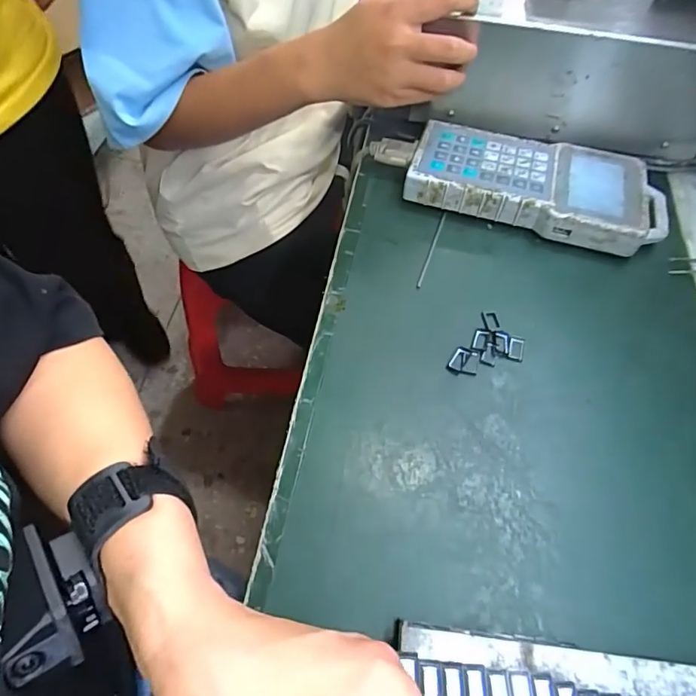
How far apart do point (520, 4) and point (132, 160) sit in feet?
4.49

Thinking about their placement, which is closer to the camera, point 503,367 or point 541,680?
point 541,680

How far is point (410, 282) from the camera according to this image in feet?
1.34

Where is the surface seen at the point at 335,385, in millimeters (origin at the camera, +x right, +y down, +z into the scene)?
(-9, 27, 356)

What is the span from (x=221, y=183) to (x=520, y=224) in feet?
1.22

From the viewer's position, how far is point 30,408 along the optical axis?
0.875 ft

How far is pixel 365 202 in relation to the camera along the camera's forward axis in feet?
1.49

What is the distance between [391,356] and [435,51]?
0.25 metres

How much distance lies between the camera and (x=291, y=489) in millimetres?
315

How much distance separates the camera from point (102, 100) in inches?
18.75

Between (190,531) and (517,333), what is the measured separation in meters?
0.27

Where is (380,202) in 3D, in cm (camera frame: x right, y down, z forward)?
(3.0, -13.4, 45.6)

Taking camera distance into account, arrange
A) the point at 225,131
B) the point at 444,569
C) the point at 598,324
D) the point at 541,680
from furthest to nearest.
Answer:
the point at 225,131 → the point at 598,324 → the point at 444,569 → the point at 541,680

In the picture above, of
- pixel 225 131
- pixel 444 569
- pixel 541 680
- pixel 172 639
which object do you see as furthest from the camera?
pixel 225 131

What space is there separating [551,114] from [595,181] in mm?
84

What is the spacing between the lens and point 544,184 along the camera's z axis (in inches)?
17.10

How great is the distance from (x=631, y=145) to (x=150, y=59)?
18.46 inches

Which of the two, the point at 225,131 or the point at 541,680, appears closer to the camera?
the point at 541,680

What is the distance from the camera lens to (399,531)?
30.4cm

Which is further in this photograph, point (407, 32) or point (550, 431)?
point (407, 32)

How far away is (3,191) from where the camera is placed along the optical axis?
677 mm

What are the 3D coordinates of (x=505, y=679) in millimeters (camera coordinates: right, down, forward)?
(79, 165, 247)

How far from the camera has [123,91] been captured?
0.48 m
